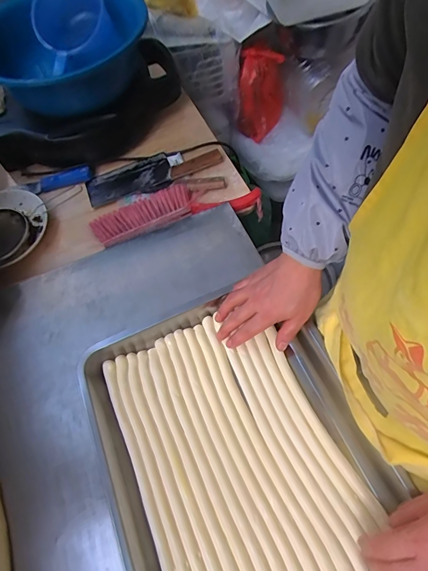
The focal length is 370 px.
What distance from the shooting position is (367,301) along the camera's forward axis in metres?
0.311

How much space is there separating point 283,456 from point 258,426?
0.050m

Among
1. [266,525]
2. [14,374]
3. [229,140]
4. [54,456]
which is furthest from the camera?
[229,140]

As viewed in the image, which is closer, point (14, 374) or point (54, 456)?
point (54, 456)

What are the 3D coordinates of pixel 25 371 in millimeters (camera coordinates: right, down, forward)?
(-294, 133, 570)

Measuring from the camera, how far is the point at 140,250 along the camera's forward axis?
2.243ft

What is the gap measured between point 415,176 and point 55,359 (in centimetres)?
53.5

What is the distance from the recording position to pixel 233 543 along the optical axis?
444 millimetres

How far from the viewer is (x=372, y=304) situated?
0.305 m

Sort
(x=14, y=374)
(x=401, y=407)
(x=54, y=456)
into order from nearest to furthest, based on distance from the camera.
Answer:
1. (x=401, y=407)
2. (x=54, y=456)
3. (x=14, y=374)

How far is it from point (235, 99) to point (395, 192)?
3.416ft

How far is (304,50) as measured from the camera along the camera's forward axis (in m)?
1.054

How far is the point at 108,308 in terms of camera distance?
0.608 metres

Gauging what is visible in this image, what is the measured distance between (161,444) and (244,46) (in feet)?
3.665

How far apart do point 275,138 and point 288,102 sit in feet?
0.377

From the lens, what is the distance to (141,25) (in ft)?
2.382

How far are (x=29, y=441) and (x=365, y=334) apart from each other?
0.483m

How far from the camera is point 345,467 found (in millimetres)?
473

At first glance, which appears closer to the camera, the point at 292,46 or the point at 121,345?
the point at 121,345

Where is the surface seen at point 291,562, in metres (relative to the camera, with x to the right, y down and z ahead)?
(0.091, 0.325, 0.430)

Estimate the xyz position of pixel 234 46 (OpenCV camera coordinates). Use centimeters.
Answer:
(6.1, -71.7, 109.8)

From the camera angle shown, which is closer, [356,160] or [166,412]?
[356,160]

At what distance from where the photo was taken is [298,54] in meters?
1.058
